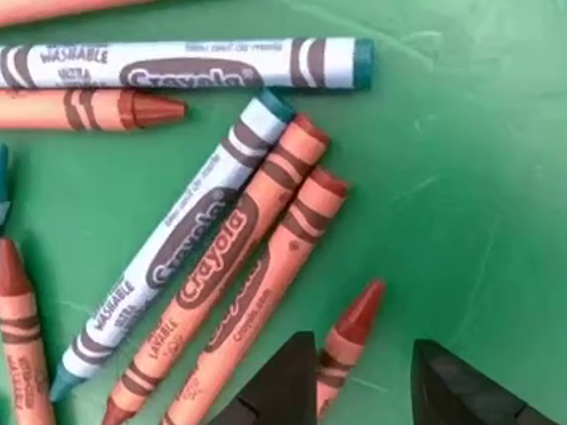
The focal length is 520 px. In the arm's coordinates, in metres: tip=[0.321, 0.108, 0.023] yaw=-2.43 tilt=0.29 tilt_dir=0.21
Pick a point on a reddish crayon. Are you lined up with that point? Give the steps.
Reddish crayon: at (344, 339)
Spot straight below the gripper: (369, 356)
Gap right in the image ≈ -0.005 m
Gap up in the image ≈ 0.004 m
Image right, in the arm's axes = (cos(yaw), sin(yaw)) = (cos(-2.43), sin(-2.43)) = (-0.757, -0.653)
Image up, in the arm's axes = (-sin(yaw), cos(yaw)) = (0.653, -0.757)
Move = gap right · image right + gap up · image up = -0.005 · (-0.757, -0.653) + 0.004 · (0.653, -0.757) = (0.006, 0.000) m
New position = tip + move = (0.321, 0.108) + (0.006, 0.000) = (0.327, 0.108) m
Length of the move = √(0.006² + 0.000²) = 0.006 m
Lined up (within 0.02 m)? 0.006 < 0.02, so yes
